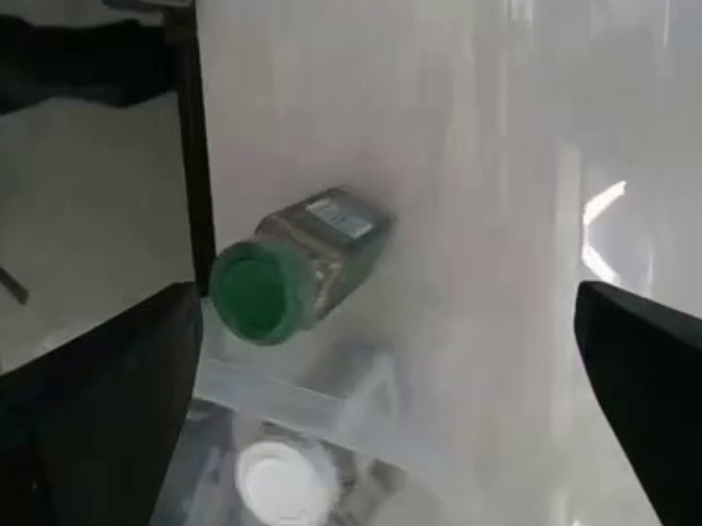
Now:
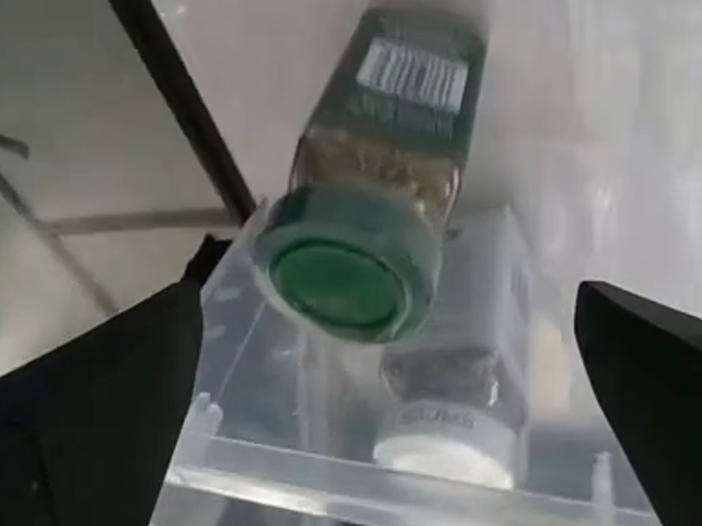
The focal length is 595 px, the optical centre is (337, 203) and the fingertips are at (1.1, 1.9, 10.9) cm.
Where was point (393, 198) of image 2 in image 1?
[302, 256]
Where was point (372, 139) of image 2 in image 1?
[302, 231]
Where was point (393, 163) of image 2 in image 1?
[310, 246]
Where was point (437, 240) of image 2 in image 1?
[320, 293]
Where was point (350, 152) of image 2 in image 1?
[288, 232]
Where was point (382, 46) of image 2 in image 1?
[329, 202]
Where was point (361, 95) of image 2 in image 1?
[304, 213]
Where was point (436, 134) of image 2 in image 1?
[338, 242]
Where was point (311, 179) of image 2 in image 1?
[260, 232]
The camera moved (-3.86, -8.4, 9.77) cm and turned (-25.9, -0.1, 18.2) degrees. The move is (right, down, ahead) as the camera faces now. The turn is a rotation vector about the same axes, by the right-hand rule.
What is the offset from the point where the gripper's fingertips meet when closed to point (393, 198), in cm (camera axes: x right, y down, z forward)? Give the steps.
In image 1: (302, 256)
Lens distortion: small
Corrected for the turn = (302, 256) rotated by (25.9, 0.1, -18.2) degrees = (276, -9)
Shift in y = -9 - 198 = -207 px
Pixels from centre = -9 - 203 = -212 px
Depth = (focal length * move down - pixels from centre * move ahead) / shift = (595 * (-8.4) - (-212) * 9.77) / (-207) = (-4998 - (-2071.24)) / (-207) = -2926.76 / (-207) = 14.1 cm
Right of the camera = (x - centre x) * depth / focal length = (393 - 337) * 14.1 / 595 = 1.3 cm
Down from the camera = (y - centre y) * depth / focal length = (198 - 203) * 14.1 / 595 = -0.1 cm
From the fingertips = (right, down, depth) - fingertips = (1.3, -0.1, 14.1) - (1.1, 1.9, 10.9) = (0.2, -2.0, 3.2) cm
Between the fingers? no
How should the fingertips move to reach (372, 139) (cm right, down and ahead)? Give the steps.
In image 1: (302, 231)
Lens distortion: small
Corrected for the turn = (302, 231) rotated by (25.9, 0.1, -18.2) degrees = (266, -36)
Shift in y = -36 - 139 = -175 px
Pixels from centre = -36 - 203 = -239 px
Depth = (focal length * move down - pixels from centre * move ahead) / shift = (595 * (-8.4) - (-239) * 9.77) / (-175) = (-4998 - (-2335.03)) / (-175) = -2662.97 / (-175) = 15.2 cm
Right of the camera = (x - centre x) * depth / focal length = (372 - 337) * 15.2 / 595 = 0.9 cm
Down from the camera = (y - centre y) * depth / focal length = (139 - 203) * 15.2 / 595 = -1.6 cm
From the fingertips = (right, down, depth) - fingertips = (0.9, -1.6, 15.2) - (1.1, 1.9, 10.9) = (-0.2, -3.5, 4.3) cm
Between the fingers? no
